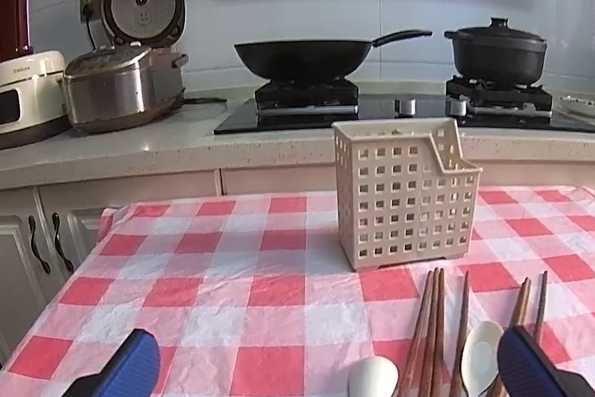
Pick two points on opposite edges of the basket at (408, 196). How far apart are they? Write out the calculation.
Physical span ≈ 16.7 cm
Edge pixels: (404, 118), (413, 262)
Span in pixels = √((413 - 404)² + (262 - 118)²) = 144 px
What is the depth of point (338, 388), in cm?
29.2
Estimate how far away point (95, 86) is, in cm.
75.4
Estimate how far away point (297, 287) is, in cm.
42.0
